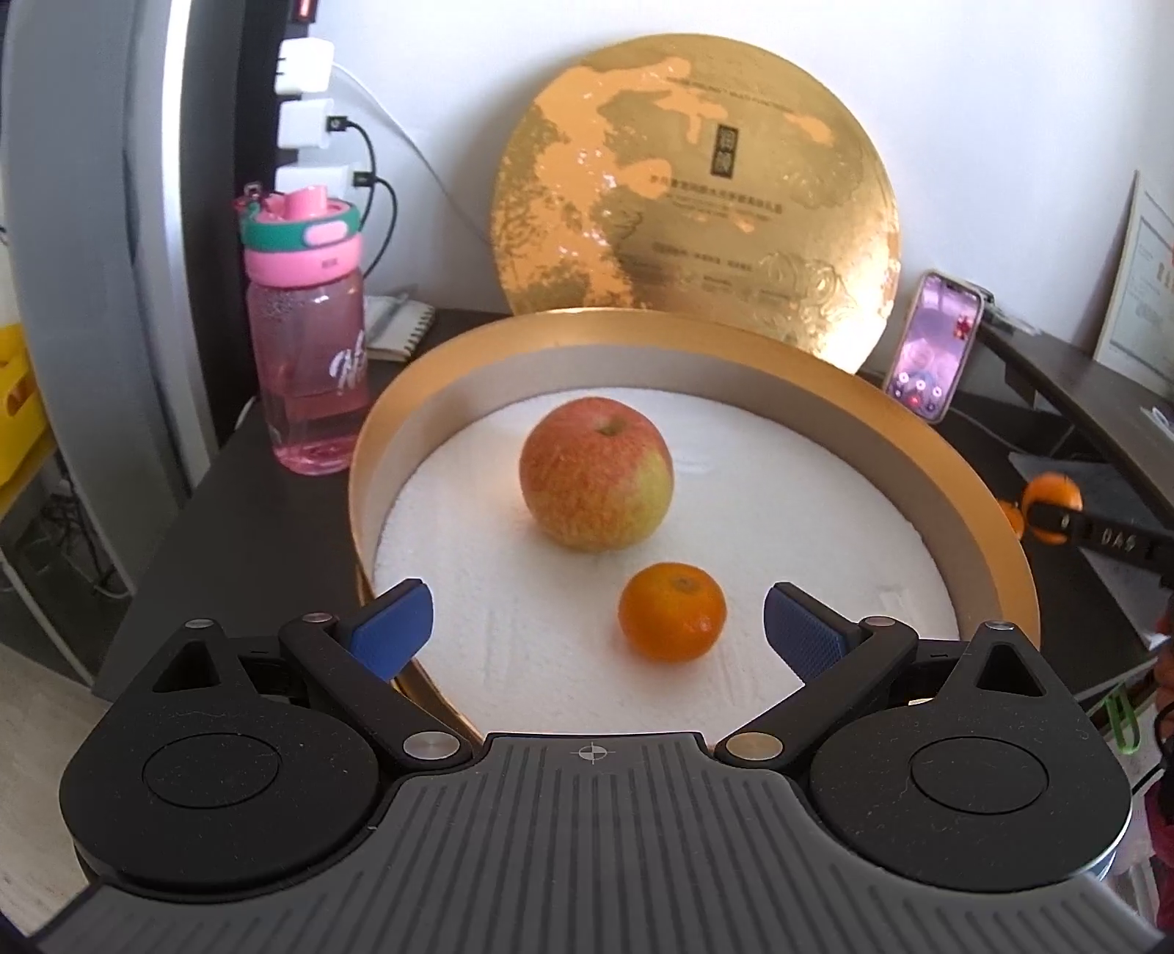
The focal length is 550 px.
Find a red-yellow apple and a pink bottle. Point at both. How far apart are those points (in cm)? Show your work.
Red-yellow apple: at (596, 465), depth ≈ 25.3 cm
Pink bottle: at (303, 243), depth ≈ 23.2 cm
Difference in the image plane ≈ 18.6 cm
Depth difference = 25.3 - 23.2 = 2.1 cm
Distance = √(difference in the image plane² + depth difference²) = √(18.6² + 2.1²) = 18.7 cm
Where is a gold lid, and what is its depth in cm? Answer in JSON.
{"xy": [690, 173], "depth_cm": 40.4}
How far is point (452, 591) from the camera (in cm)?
25.5
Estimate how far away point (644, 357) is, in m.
0.42
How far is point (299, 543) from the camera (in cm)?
27.7
